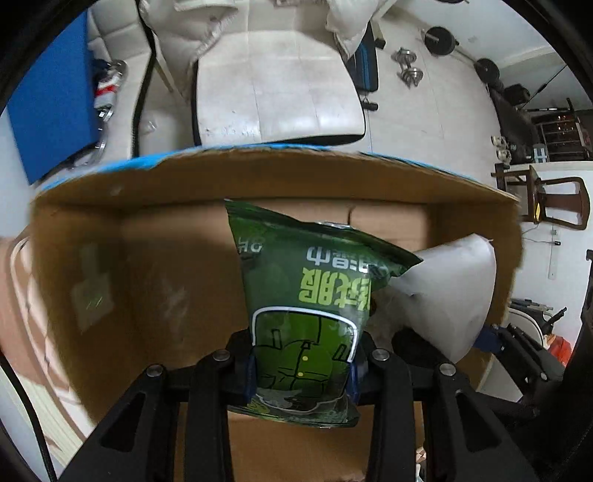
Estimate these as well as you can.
> What's the range from the camera to the point at x=411, y=302?
(1) 10.8 cm (2) 6.0 cm
1
> Compute the depth of the open cardboard box located at x=148, y=193 in camera coordinates.
(1) 10.6 cm (2) 4.7 cm (3) 16.1 cm (4) 7.1 cm
1
> Find the distance between the white sofa seat located at x=278, y=89 and the camera.
(1) 44.2 cm (2) 87.0 cm
1
> Which of the two, the point at x=434, y=291 or the green soft packet located at x=308, y=297, is further from the camera?
(1) the point at x=434, y=291 (2) the green soft packet located at x=308, y=297
1
> What's the straight distance from the point at x=317, y=289 over to the open cardboard box located at x=148, y=193?
(1) 10.6 cm (2) 16.3 cm
1
> What is the depth value of the point at x=364, y=372?
(1) 10.5 cm (2) 7.3 cm
2
> What's the distance to the point at x=155, y=326 from the camera position?
(1) 16.4 cm (2) 9.2 cm
1
